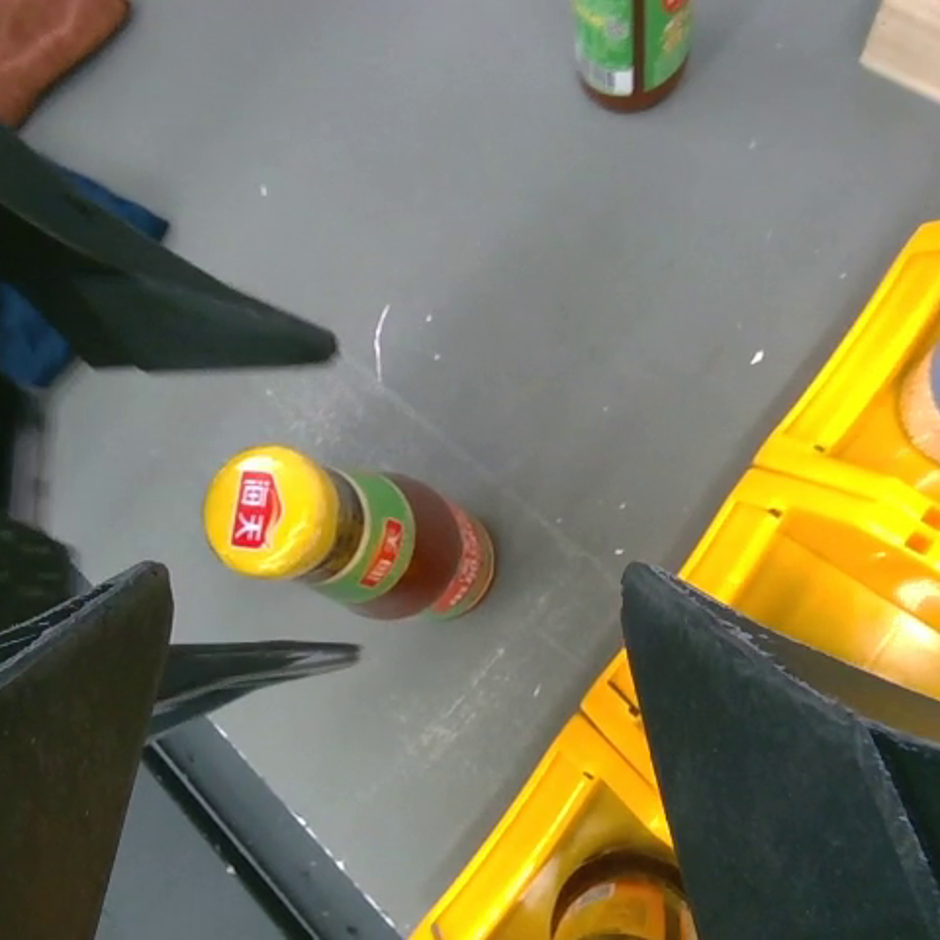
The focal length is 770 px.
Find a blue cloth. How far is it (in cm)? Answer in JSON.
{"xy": [30, 351], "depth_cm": 43.0}
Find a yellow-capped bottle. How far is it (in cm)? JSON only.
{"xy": [373, 539], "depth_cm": 21.1}
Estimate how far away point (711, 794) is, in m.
0.106
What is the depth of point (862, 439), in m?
0.319
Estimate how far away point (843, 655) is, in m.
0.310
